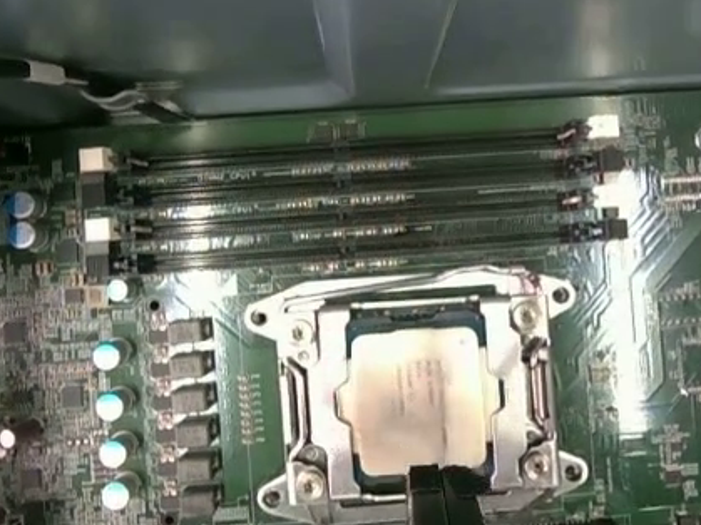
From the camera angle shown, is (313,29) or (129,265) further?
(129,265)

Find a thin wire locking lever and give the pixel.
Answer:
(373,290)

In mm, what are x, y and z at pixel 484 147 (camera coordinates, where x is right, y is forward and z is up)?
(42, 204, 36)

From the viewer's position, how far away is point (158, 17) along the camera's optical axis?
14.0cm

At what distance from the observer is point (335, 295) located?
0.204 m

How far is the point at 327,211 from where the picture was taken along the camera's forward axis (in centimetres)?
20.7

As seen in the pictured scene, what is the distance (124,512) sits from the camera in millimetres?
211

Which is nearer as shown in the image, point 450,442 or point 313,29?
point 313,29

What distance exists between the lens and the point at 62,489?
0.692 feet

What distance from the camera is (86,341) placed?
0.691 ft

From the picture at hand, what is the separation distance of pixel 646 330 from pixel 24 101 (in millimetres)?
195

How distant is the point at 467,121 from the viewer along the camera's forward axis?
204 mm

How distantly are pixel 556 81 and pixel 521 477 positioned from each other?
0.398 feet

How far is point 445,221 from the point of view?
20.5cm

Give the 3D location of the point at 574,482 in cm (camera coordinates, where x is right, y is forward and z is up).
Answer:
(7.0, 20.4, -6.9)

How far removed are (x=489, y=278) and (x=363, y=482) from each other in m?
0.073

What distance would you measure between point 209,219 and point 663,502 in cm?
16.8

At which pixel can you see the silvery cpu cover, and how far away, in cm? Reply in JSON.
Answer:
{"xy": [330, 402], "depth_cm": 20.2}
